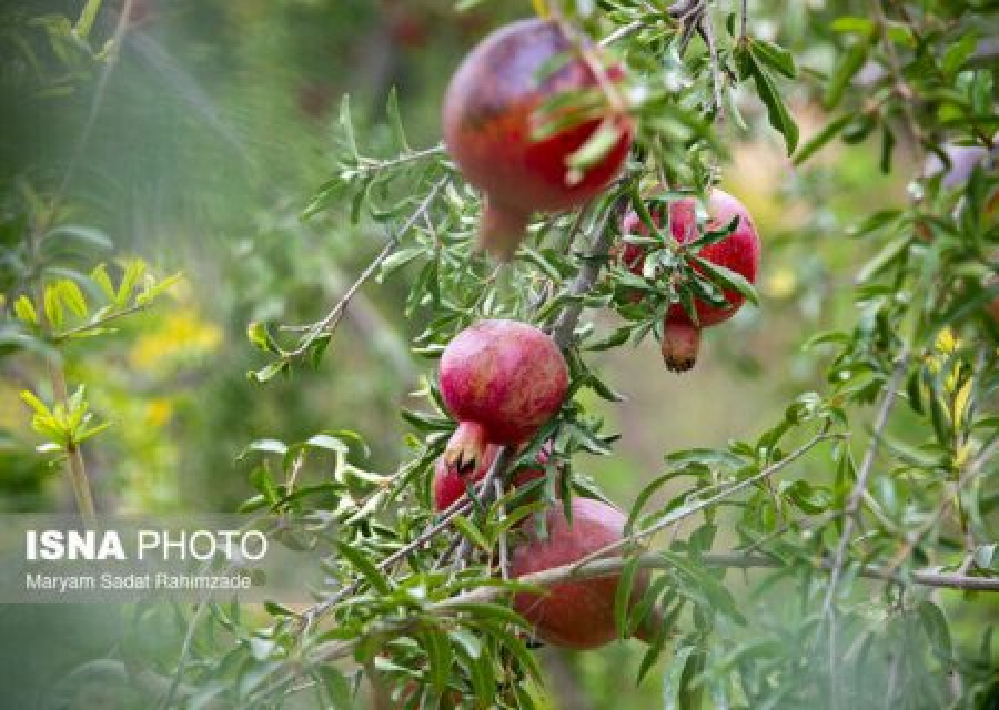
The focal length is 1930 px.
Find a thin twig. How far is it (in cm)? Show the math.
Location: (711, 500)
Opposite edges: (578, 564), (838, 435)
Apparent span = √((838 − 578)² + (564 − 435)²) = 290 px
True span ≈ 14.9 cm
Depth = focal length × true span / apparent span = 1930 × 14.9 / 290 = 99.2 cm
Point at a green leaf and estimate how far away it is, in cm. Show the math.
Location: (773, 103)
Opposite edges: (749, 52), (795, 147)
Apparent span = √((795 − 749)² + (147 − 52)²) = 106 px
True span ≈ 5.9 cm
Depth = focal length × true span / apparent span = 1930 × 5.9 / 106 = 107.4 cm
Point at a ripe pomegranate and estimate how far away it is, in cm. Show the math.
Location: (511, 123)
Opposite edges: (511, 256), (525, 21)
Apparent span = √((525 − 511)² + (256 − 21)²) = 235 px
True span ≈ 10.2 cm
Depth = focal length × true span / apparent span = 1930 × 10.2 / 235 = 83.8 cm
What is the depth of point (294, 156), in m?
1.393
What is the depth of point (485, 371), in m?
0.997
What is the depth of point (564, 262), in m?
1.054
